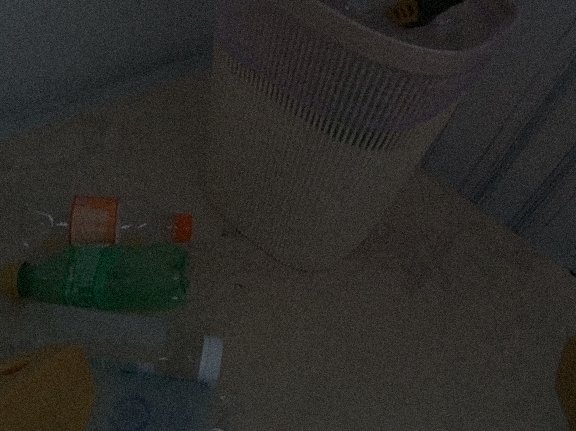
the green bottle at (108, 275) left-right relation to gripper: Left
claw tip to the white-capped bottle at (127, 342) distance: 32.4 cm
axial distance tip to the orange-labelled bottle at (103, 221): 31.4 cm
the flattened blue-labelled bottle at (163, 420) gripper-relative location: 11.3 cm left, 23.0 cm down, 16.2 cm forward
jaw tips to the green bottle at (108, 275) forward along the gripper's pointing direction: 26.3 cm
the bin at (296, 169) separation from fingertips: 34.5 cm
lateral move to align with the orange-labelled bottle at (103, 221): 20.4 cm left
